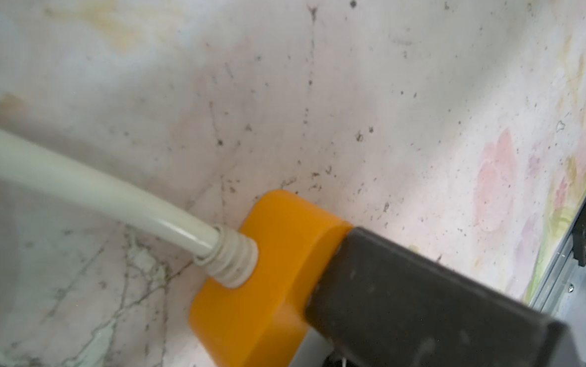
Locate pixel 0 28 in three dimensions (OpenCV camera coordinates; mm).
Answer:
(-52, -26, 69)

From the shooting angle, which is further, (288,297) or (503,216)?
(503,216)

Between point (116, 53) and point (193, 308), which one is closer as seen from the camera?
point (116, 53)

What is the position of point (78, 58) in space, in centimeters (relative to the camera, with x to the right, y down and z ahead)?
(-4.3, -2.4, 7.6)

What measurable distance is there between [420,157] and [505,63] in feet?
0.268

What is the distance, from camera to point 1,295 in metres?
0.079

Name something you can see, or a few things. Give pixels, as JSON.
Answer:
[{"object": "white cable", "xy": [26, 163]}]

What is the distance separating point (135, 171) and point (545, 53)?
0.242 meters

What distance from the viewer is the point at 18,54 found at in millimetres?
71

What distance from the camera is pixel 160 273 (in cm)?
9.5

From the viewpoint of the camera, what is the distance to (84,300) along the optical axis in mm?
87

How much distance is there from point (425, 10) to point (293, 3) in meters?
0.062

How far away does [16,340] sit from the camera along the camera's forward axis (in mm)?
82

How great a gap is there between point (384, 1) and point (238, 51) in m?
0.059

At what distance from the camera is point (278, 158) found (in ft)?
0.350

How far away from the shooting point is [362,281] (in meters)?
0.079

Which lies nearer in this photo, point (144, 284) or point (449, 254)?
point (144, 284)

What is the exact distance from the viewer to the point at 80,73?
0.077m
